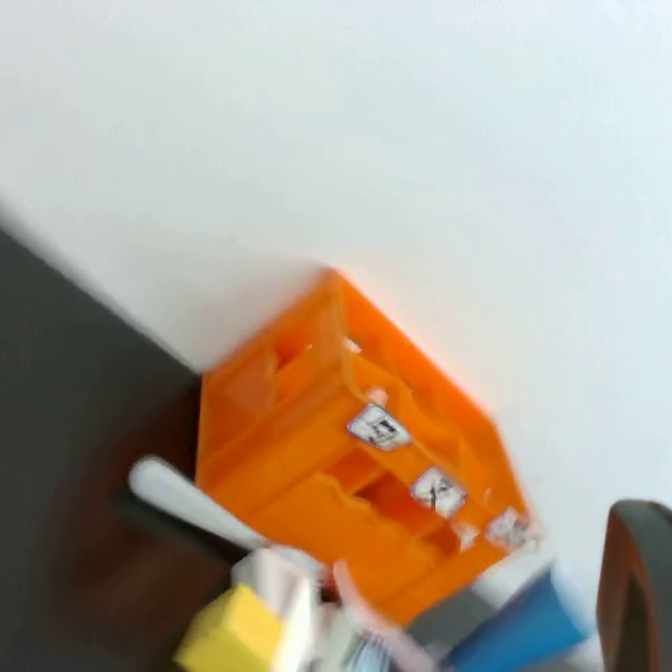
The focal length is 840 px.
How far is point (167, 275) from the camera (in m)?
0.56
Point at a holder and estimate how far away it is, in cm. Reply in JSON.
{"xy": [346, 448], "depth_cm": 48.3}
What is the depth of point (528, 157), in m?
0.54
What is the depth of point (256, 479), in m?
0.50
